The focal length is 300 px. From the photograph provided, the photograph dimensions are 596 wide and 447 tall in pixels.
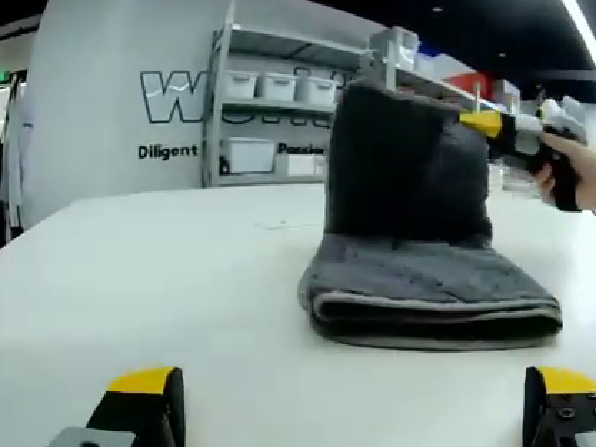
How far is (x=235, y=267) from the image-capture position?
0.287m

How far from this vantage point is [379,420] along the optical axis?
0.105m

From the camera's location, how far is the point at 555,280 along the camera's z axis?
0.229 m

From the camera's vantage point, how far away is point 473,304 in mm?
151

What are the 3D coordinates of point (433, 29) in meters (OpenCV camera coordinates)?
(1.593, -2.539, 3.014)

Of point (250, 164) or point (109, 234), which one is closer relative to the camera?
point (109, 234)

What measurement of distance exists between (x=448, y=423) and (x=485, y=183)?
0.259 metres

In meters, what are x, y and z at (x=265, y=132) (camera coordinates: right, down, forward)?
(-0.322, -0.840, 2.717)

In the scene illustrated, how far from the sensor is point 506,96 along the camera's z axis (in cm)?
382.2

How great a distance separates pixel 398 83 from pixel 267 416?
3.665m

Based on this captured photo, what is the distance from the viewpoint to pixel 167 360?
14.5cm

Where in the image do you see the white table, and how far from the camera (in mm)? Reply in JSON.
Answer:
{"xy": [105, 312], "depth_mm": 189}

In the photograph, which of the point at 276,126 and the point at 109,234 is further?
the point at 276,126

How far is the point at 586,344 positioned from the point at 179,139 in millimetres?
2685

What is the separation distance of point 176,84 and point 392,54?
1.918m

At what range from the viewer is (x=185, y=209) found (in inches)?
23.60

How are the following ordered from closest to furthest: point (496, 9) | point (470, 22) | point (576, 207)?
point (576, 207) → point (496, 9) → point (470, 22)

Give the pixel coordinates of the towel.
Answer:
(425, 284)

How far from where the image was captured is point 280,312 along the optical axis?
20.5 centimetres
